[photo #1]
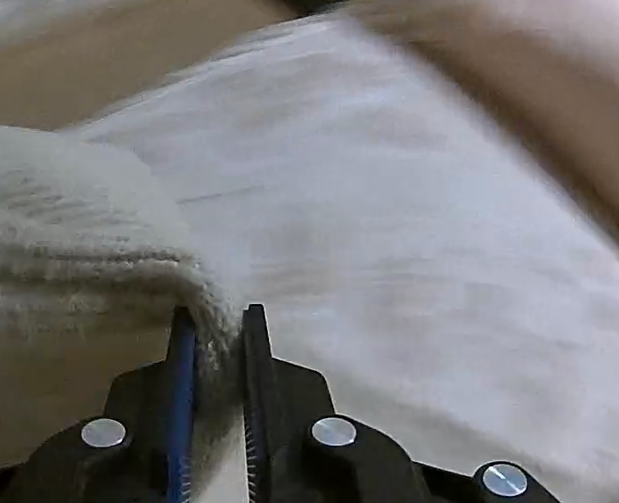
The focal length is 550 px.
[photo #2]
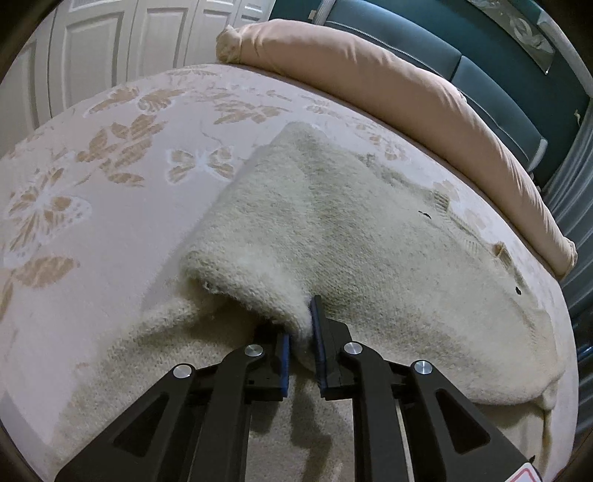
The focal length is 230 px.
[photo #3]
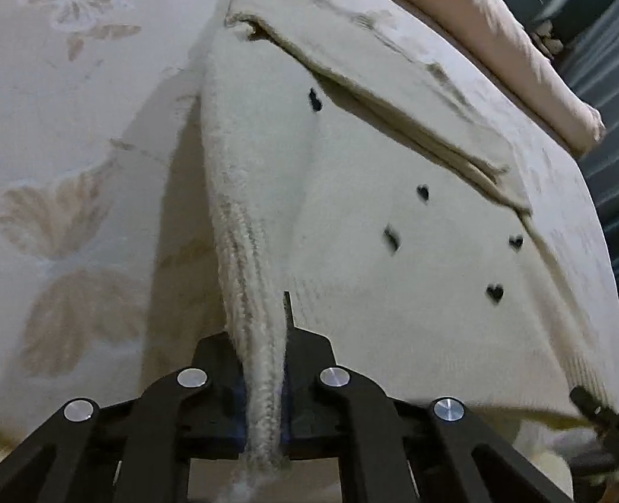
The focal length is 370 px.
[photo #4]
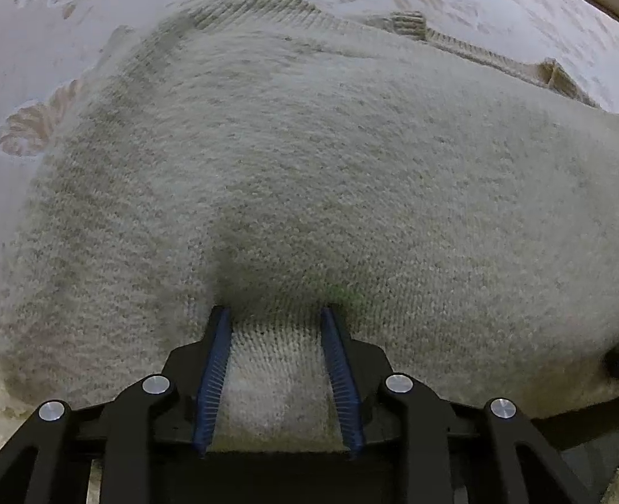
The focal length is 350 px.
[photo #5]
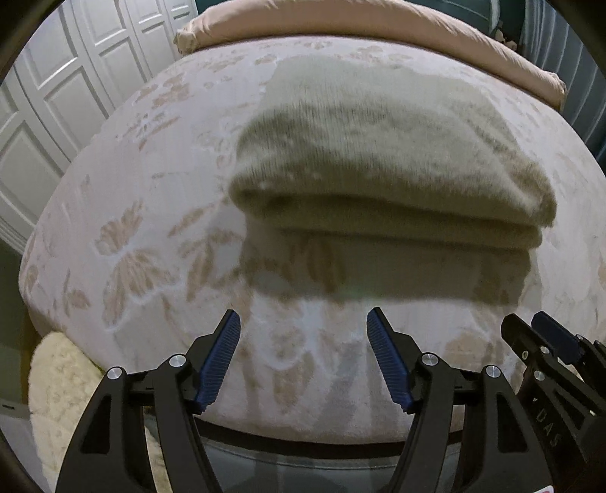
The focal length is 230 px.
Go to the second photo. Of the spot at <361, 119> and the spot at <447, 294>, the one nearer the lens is the spot at <447, 294>.
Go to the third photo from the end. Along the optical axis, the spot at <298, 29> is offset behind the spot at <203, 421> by 25.6 centimetres.
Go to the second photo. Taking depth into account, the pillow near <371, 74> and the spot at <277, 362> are 57.2 centimetres apart.
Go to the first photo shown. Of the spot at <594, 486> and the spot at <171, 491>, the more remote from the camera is the spot at <594, 486>.
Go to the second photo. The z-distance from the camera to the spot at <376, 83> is 40.5 centimetres.
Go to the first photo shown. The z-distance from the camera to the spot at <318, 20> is 53.2 centimetres.
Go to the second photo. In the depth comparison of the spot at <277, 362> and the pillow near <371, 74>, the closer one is the spot at <277, 362>.
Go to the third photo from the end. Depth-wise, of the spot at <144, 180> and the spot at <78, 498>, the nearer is the spot at <78, 498>.
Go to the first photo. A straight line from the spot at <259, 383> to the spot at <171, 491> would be 2.9 centimetres long.
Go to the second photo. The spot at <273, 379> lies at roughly 7.0 centimetres from the camera.
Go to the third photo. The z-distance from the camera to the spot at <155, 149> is 22.1 centimetres.
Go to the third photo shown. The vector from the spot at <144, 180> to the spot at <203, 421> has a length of 18.1 centimetres.
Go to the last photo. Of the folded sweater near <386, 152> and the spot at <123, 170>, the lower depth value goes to the folded sweater near <386, 152>.
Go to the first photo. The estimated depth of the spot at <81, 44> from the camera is 101.9 centimetres.
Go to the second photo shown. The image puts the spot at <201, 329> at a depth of 10.0 centimetres.
